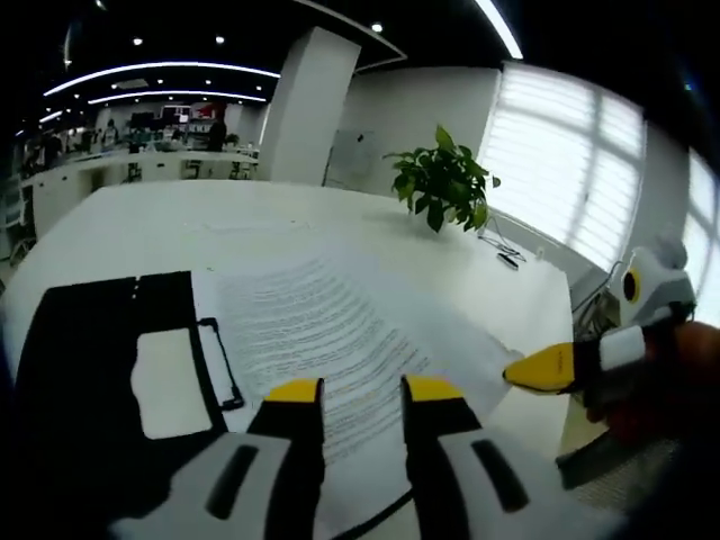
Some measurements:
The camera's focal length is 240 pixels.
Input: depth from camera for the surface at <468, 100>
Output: 1.98 m
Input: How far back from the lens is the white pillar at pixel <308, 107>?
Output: 2.24 m
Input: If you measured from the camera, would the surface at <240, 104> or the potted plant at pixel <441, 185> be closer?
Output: The potted plant at pixel <441, 185>
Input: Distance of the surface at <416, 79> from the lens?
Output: 2.40 m
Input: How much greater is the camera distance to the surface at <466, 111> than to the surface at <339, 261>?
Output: 1.65 m
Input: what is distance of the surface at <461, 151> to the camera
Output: 0.77 m
